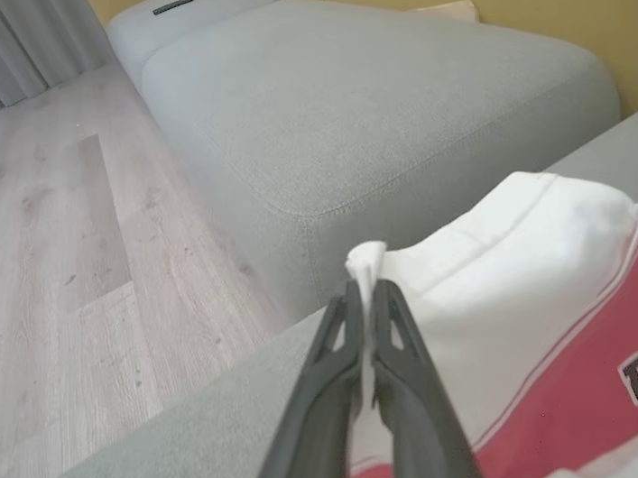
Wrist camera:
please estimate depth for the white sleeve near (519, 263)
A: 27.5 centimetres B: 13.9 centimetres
B
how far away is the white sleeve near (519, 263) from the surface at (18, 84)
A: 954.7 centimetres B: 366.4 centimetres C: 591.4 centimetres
B
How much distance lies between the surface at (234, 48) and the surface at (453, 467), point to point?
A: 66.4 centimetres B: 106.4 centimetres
B
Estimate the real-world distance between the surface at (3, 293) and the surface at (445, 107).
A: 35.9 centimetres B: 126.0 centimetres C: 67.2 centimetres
B
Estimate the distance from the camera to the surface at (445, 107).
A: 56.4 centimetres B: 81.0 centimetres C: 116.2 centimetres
A
